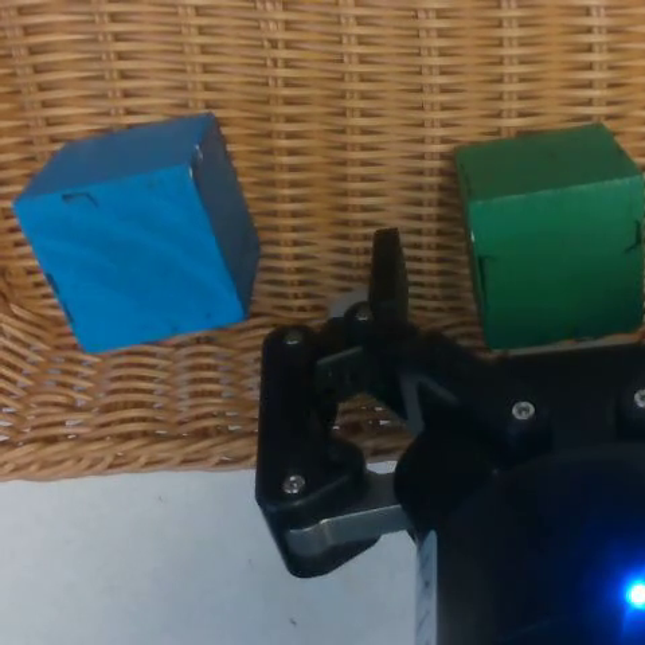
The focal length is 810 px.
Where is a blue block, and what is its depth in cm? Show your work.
Pixel: (133, 229)
Endpoints: (39, 263), (246, 208)
Size in pixels = √((246 - 39)² + (263 - 208)²) = 214 px
Real size ≈ 6.3 cm
Depth = focal length · real size / size in pixels = 810 · 6.3 / 214 = 23.8 cm
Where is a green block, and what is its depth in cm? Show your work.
Pixel: (551, 229)
Endpoints: (471, 249), (643, 224)
Size in pixels = √((643 - 471)² + (249 - 224)²) = 174 px
Real size ≈ 5.0 cm
Depth = focal length · real size / size in pixels = 810 · 5.0 / 174 = 23.3 cm
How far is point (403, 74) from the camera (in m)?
0.263
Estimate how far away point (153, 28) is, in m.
0.252
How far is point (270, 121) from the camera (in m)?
0.266
